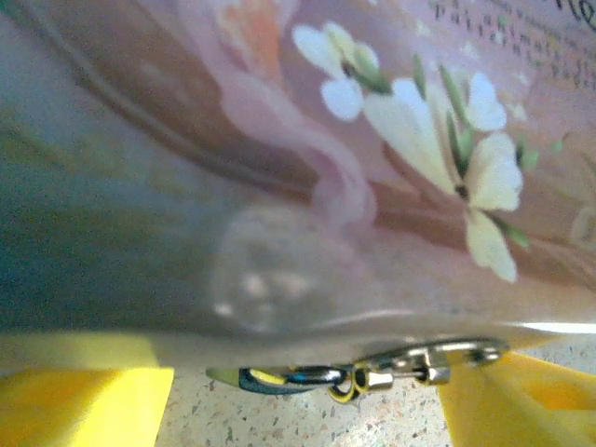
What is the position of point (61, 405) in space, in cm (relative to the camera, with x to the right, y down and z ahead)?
(-4.0, 3.1, 6.1)

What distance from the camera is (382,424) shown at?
124mm

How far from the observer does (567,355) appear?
18.4 centimetres

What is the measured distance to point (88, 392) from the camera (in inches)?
2.53

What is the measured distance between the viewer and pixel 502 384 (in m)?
0.066

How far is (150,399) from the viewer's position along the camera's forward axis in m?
0.083

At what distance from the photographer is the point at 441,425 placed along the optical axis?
0.135 meters

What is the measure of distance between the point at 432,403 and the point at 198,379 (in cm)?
9.0

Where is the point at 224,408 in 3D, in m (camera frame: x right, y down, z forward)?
(-0.021, 0.053, 0.102)

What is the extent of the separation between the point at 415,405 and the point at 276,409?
5.6 centimetres

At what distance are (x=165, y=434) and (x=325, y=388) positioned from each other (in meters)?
0.050

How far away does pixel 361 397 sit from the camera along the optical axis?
0.403 feet

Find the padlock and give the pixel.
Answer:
[279, 378]

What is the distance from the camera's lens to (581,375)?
69 millimetres
